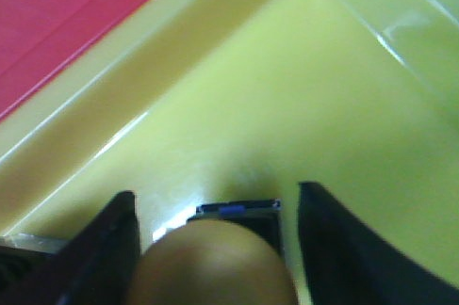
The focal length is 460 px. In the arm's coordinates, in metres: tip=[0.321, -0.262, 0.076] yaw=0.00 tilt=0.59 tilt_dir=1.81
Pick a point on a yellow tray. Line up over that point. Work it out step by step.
Yellow tray: at (322, 50)
Where the gripper would land: (225, 223)
Error right in the picture ≈ 0.031 m
Error up in the picture ≈ 0.062 m
Picture right, in the arm's axes = (cos(yaw), sin(yaw)) = (cos(0.00), sin(0.00)) = (1.000, 0.000)
Picture up, in the arm's axes = (-sin(yaw), cos(yaw)) = (0.000, 1.000)
Move = error right × picture right + error up × picture up = 0.031 × (1.000, 0.000) + 0.062 × (0.000, 1.000) = (0.031, 0.062) m
Target = tip + move = (0.321, -0.262) + (0.031, 0.062) = (0.352, -0.200) m
Distance to move = √(0.031² + 0.062²) = 0.069 m
Lined up before the move (within 0.02 m)? 0.069 ≥ 0.02, so no
